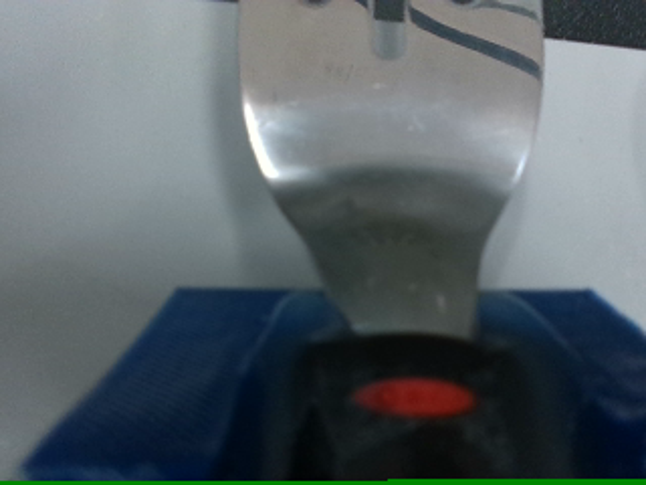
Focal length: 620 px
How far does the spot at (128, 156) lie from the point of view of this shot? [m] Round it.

0.10 m.

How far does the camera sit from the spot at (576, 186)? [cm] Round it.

11 cm.

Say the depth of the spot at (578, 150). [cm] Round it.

12 cm.

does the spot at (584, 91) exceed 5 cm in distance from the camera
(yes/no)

Yes.

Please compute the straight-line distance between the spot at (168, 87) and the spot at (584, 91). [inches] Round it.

3 in.

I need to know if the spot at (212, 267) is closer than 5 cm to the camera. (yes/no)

No.

